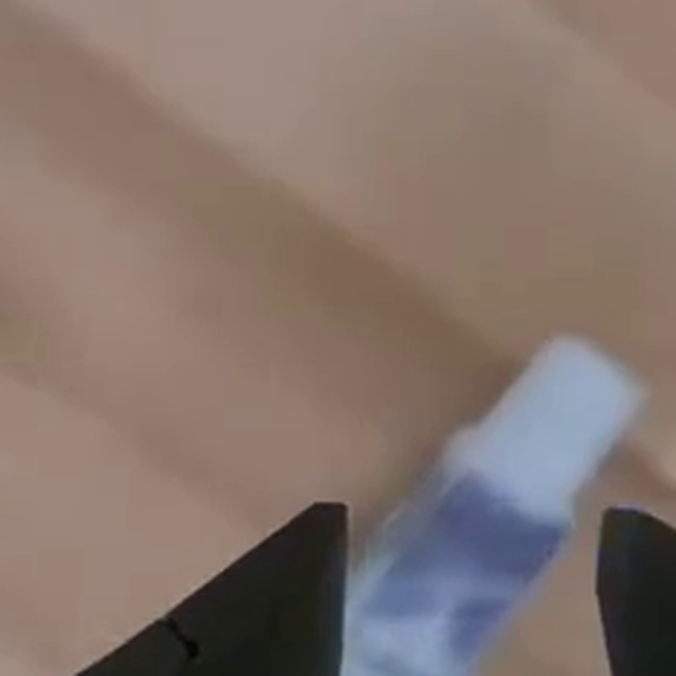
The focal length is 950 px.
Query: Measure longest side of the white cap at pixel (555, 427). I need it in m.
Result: 0.024 metres
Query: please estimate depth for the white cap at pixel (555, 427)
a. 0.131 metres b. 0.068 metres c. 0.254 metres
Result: a
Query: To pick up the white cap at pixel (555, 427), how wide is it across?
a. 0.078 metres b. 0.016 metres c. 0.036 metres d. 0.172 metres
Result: b
